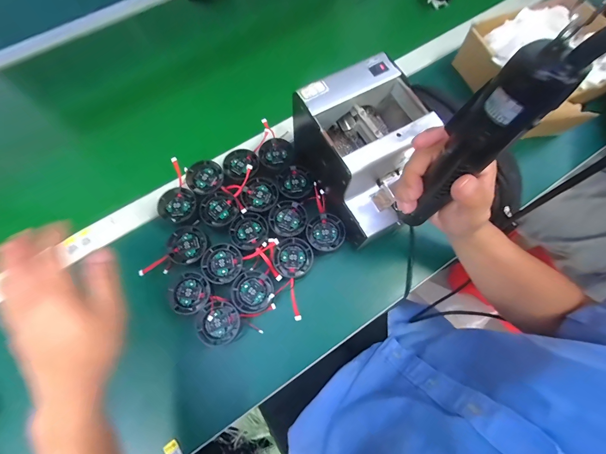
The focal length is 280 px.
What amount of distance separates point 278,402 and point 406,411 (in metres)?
0.179

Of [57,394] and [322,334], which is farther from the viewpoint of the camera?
[322,334]

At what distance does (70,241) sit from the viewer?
403 millimetres

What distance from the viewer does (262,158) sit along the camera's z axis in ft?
1.356

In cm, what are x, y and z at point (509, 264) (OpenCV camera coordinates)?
(24.2, 4.4, 32.3)

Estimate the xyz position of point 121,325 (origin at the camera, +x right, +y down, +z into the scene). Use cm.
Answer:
(-17.5, 9.5, 26.5)

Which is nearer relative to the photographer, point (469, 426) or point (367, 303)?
point (469, 426)

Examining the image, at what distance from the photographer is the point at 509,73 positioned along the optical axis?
0.516ft

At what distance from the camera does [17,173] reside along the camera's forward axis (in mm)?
877

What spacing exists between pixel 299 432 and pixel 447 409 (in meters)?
0.225

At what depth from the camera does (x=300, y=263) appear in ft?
1.205

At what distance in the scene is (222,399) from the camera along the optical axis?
1.216 ft

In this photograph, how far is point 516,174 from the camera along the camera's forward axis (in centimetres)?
41.4

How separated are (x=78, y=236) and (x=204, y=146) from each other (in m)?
1.529

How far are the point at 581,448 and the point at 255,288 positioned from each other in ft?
0.998

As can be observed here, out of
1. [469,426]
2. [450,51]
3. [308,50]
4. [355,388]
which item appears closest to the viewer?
[469,426]

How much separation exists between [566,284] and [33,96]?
4.558ft

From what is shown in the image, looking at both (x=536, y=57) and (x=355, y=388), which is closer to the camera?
(x=536, y=57)

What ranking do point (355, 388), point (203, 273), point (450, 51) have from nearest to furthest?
point (203, 273) → point (355, 388) → point (450, 51)

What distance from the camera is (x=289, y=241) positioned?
0.371 metres

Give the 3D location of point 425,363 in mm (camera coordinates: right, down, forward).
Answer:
(161, 180, 362)

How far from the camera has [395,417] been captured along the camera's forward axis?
0.307 meters

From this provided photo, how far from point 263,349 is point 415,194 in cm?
30.6
